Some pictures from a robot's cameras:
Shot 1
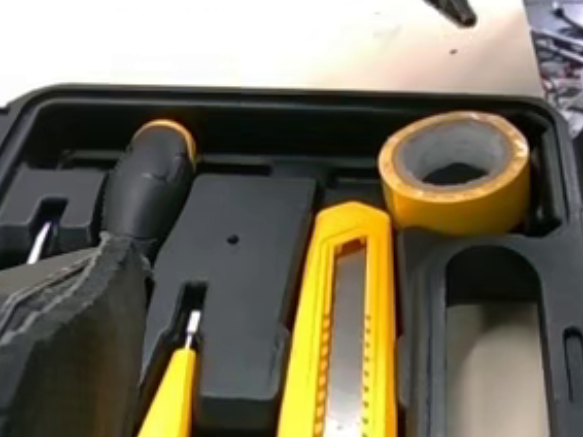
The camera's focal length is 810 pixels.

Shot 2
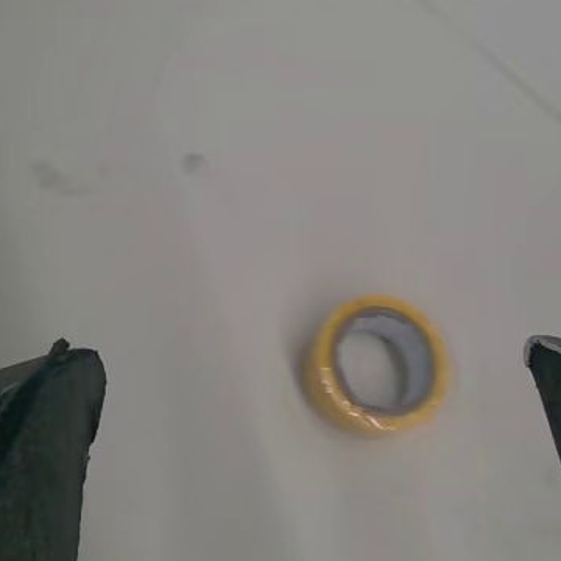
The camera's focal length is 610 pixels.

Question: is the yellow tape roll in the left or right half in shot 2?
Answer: right

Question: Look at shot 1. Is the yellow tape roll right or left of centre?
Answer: right

